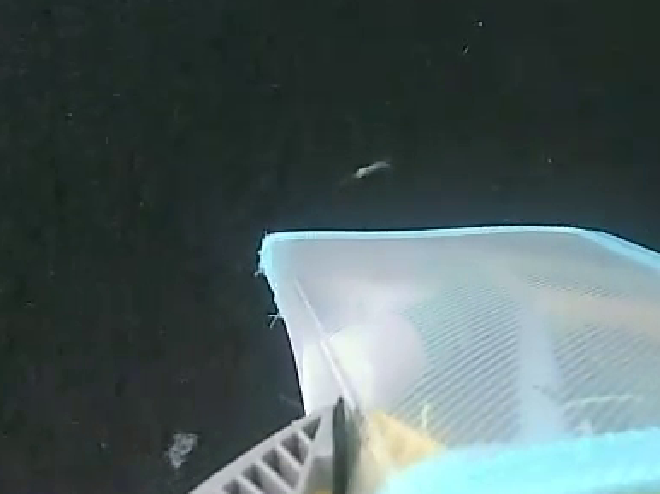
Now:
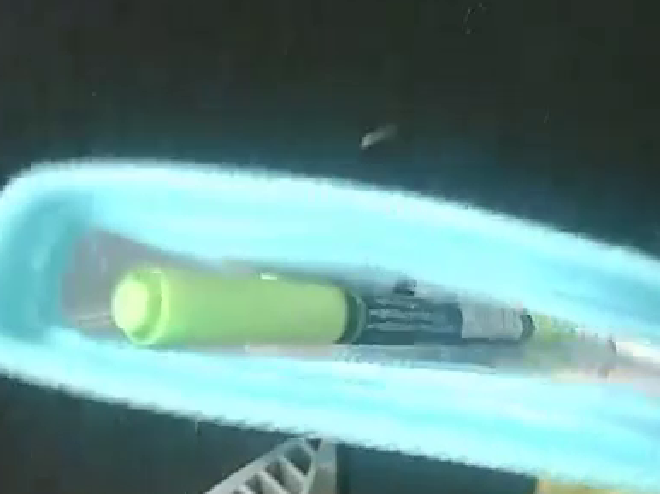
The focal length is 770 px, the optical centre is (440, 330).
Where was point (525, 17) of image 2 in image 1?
[525, 66]
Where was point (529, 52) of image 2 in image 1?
[528, 101]
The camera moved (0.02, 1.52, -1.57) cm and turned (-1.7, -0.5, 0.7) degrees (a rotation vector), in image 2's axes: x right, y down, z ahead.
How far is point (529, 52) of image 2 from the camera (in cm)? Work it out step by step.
Same point in image 1: (528, 101)
Lens distortion: small
Without the rotation = (528, 101) rotated by (1.7, 0.5, -0.7) degrees = (533, 75)
Disparity in y = 75 - 52 = 23 px
Pixels from centre = 75 - 330 = -255 px
Depth = (focal length * move down - pixels from centre * move ahead) / disparity = (770 * 1.52 - (-255) * (-1.57)) / 23 = (1170.4 - 400.35) / 23 = 770.05 / 23 = 33.5 cm
